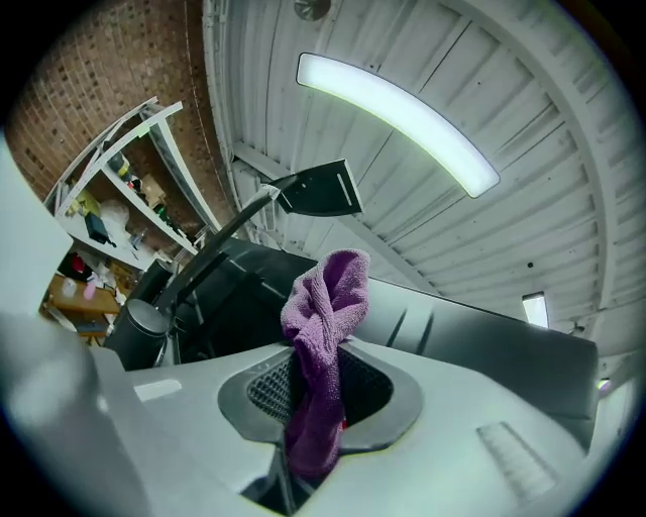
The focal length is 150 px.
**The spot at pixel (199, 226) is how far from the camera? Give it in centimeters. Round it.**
around 203 cm

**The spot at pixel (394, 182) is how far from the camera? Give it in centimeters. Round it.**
around 118 cm

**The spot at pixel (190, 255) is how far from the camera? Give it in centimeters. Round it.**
around 221 cm

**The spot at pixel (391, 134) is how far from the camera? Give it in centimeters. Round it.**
around 88 cm

